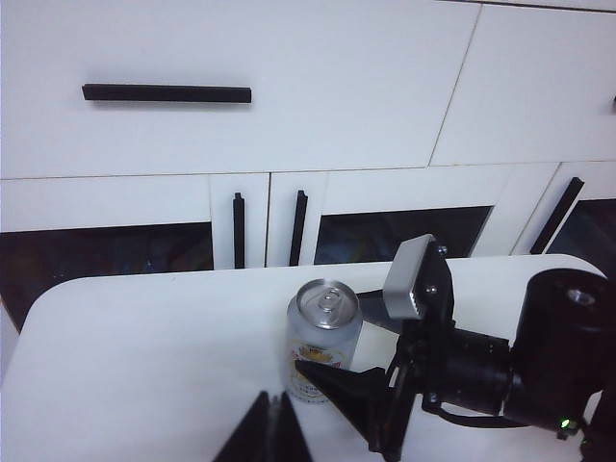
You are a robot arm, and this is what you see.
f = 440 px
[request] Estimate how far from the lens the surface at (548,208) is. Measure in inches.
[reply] 26.0 inches
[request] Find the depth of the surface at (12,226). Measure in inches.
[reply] 19.1 inches
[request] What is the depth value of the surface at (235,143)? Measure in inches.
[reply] 18.7 inches
